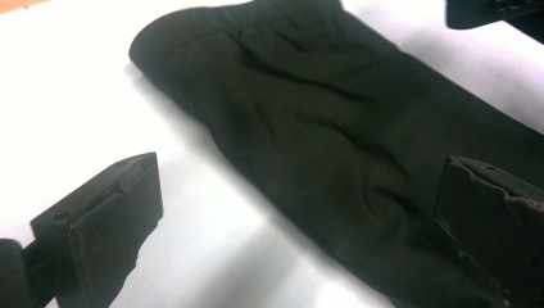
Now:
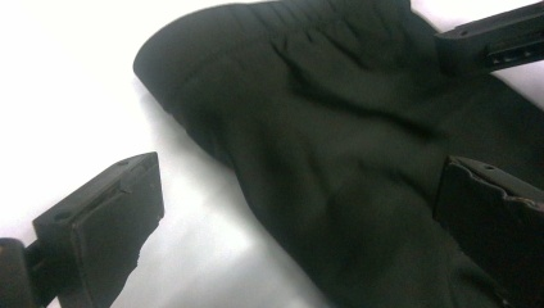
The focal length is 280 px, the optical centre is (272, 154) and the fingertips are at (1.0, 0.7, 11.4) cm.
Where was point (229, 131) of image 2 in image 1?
[200, 95]
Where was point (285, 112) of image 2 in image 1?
[243, 82]
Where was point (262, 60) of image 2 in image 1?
[222, 45]
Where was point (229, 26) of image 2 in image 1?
[197, 22]
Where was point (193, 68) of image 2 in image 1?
[171, 50]
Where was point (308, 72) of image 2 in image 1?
[258, 53]
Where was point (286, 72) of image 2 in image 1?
[241, 53]
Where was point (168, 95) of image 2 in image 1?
[155, 71]
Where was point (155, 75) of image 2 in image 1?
[144, 58]
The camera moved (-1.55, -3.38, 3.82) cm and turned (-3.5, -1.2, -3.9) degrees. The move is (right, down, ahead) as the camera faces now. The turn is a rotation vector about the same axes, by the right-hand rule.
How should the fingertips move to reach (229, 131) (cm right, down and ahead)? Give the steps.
Match in image 1: (200, 95)
Lens distortion: small
With the camera's turn undone = (200, 95) rotated by (3.5, 1.2, 3.9) degrees = (210, 73)
Disparity in y = 73 - 131 = -58 px
Pixels from centre = 73 - 154 = -81 px
Depth = (focal length * move down - pixels from centre * move ahead) / disparity = (280 * (-3.38) - (-81) * 3.82) / (-58) = (-946.4 - (-309.42)) / (-58) = -636.98 / (-58) = 11.0 cm
Right of the camera = (x - centre x) * depth / focal length = (229 - 272) * 11.0 / 280 = -1.7 cm
Down from the camera = (y - centre y) * depth / focal length = (131 - 154) * 11.0 / 280 = -0.9 cm
From the fingertips = (right, down, depth) - fingertips = (-1.7, -0.9, 11.0) - (1.0, 0.7, 11.4) = (-2.7, -1.6, -0.4) cm
Would closing now pinch that exact spot? maybe
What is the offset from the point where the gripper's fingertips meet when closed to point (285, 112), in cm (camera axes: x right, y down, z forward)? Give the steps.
Match in image 1: (243, 82)
Lens distortion: small
With the camera's turn undone = (243, 82) rotated by (3.5, 1.2, 3.9) degrees = (254, 62)
Disparity in y = 62 - 112 = -50 px
Pixels from centre = 62 - 154 = -92 px
Depth = (focal length * move down - pixels from centre * move ahead) / disparity = (280 * (-3.38) - (-92) * 3.82) / (-50) = (-946.4 - (-351.44)) / (-50) = -594.96 / (-50) = 11.9 cm
Right of the camera = (x - centre x) * depth / focal length = (285 - 272) * 11.9 / 280 = 0.6 cm
Down from the camera = (y - centre y) * depth / focal length = (112 - 154) * 11.9 / 280 = -1.8 cm
From the fingertips = (right, down, depth) - fingertips = (0.6, -1.8, 11.9) - (1.0, 0.7, 11.4) = (-0.4, -2.5, 0.5) cm
Would closing now pinch that exact spot? no
